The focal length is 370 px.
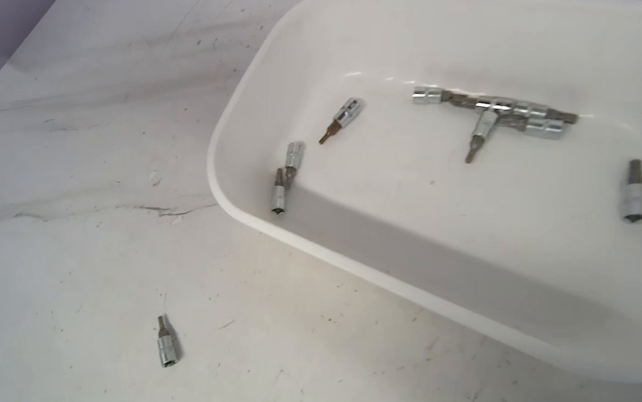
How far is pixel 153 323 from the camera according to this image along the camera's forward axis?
0.835ft

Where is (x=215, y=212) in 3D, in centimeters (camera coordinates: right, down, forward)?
(-8.5, 0.9, 28.2)

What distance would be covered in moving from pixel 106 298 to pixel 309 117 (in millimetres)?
210

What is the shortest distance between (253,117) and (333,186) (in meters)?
0.071

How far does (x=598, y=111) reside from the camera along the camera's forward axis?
0.773 ft

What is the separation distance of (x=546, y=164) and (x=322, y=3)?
17.0cm

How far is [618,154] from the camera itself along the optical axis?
0.228m

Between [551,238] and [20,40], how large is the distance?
2.201ft

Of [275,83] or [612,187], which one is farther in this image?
[275,83]

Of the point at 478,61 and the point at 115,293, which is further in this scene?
the point at 115,293

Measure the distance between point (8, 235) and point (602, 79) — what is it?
1.589 ft

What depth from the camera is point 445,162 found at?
0.822 feet

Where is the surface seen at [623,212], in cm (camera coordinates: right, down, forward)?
(15.9, 0.7, 21.1)

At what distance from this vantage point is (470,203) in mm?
235

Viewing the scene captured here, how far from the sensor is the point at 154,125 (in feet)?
1.118

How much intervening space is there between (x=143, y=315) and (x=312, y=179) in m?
0.158

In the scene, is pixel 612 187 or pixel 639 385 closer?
pixel 639 385

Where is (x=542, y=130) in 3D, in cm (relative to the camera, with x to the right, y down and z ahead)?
(13.2, -3.9, 24.0)

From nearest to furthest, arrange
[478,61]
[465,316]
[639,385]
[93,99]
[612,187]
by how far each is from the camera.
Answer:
[465,316] → [639,385] → [612,187] → [478,61] → [93,99]

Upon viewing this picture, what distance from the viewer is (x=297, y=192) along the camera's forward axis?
0.268 meters

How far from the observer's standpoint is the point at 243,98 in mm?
236

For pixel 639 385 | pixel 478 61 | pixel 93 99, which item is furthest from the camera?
pixel 93 99

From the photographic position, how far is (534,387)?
0.191 meters
